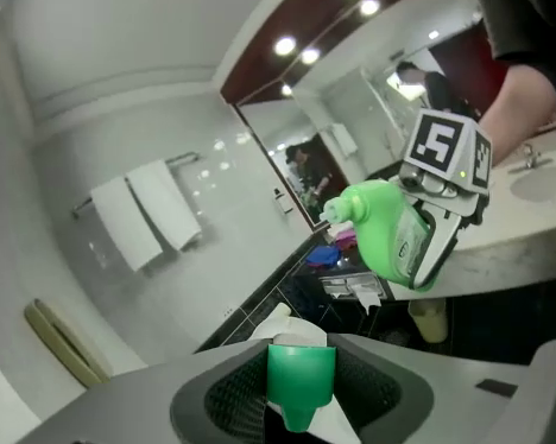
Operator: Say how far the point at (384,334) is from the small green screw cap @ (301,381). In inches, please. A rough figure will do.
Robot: 57
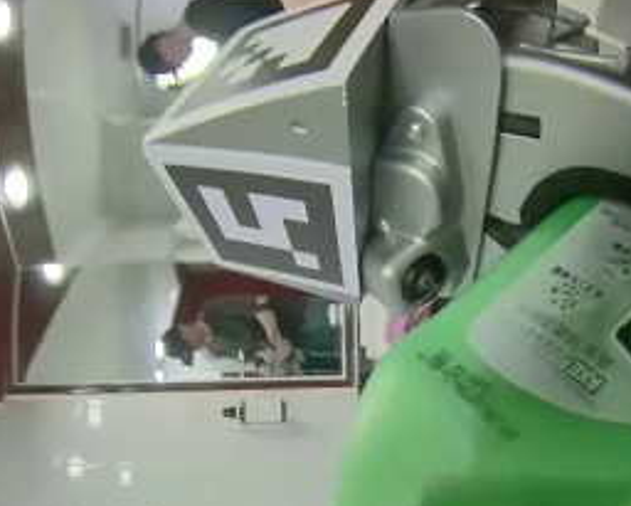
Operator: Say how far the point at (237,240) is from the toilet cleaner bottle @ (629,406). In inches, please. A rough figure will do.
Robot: 5
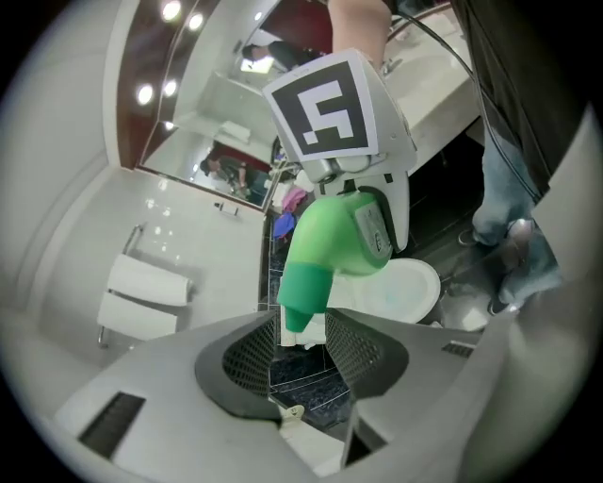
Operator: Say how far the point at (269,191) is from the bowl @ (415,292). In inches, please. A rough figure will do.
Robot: 47
